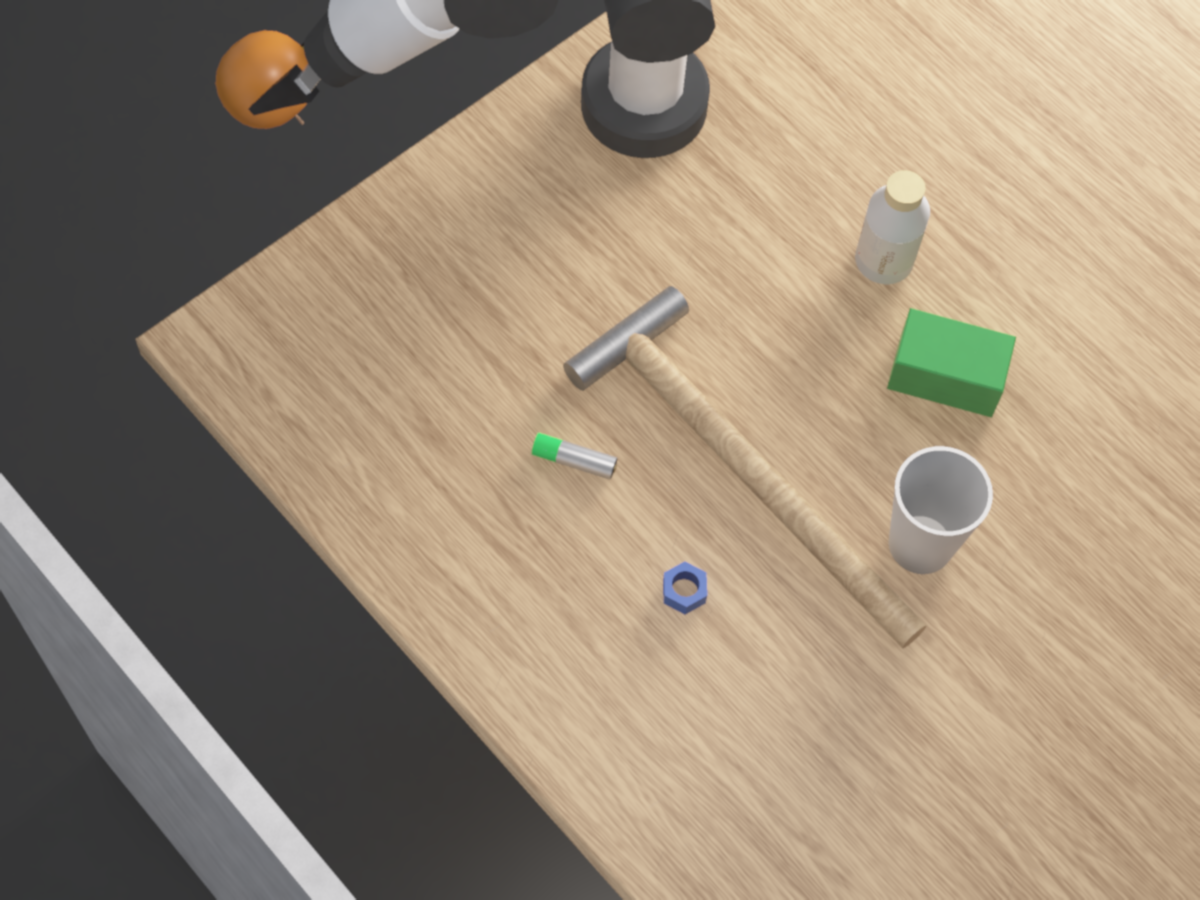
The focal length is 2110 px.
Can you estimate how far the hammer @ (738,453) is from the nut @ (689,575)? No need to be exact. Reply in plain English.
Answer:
I'd say 10 centimeters.
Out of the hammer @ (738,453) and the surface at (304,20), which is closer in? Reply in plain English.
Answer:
It's the hammer @ (738,453).
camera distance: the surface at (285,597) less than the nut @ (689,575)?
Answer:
no
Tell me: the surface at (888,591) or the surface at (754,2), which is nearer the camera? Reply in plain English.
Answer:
the surface at (888,591)
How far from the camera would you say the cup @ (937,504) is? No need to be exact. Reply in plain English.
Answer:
About 161 centimeters from the camera.
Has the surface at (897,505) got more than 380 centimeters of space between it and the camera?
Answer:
no
